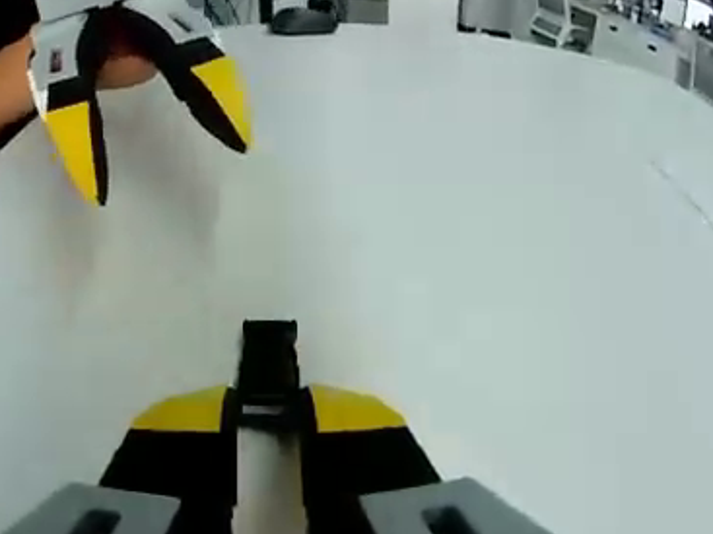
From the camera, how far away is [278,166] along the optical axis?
24.2 centimetres

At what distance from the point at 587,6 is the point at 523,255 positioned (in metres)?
3.315

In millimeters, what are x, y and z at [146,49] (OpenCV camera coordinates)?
(-113, -121, 184)

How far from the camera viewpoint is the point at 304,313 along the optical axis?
6.43 inches

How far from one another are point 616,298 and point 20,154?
0.402 m

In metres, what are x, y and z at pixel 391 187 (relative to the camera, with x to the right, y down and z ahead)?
(0.021, -0.046, 0.238)

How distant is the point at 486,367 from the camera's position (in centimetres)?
15.5

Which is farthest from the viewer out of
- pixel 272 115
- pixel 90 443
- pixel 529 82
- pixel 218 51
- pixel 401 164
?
pixel 529 82

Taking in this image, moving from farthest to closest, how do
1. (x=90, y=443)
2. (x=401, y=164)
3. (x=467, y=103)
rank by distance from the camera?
(x=467, y=103) → (x=401, y=164) → (x=90, y=443)

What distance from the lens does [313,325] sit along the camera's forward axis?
0.160 meters

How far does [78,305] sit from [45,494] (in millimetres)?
84

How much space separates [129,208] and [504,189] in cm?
22.7

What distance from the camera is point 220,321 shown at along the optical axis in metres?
0.154

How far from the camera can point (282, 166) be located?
0.242 m

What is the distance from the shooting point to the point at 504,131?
32.9 cm

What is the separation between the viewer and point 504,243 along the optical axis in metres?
0.214

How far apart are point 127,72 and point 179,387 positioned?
185mm

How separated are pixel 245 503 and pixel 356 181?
7.17 inches

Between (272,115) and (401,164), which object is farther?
(272,115)

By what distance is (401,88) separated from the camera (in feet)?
1.220

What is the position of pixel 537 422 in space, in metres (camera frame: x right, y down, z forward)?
(0.070, 0.059, 0.139)

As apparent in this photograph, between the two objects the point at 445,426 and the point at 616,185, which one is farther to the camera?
the point at 616,185

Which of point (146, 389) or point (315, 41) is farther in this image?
point (315, 41)
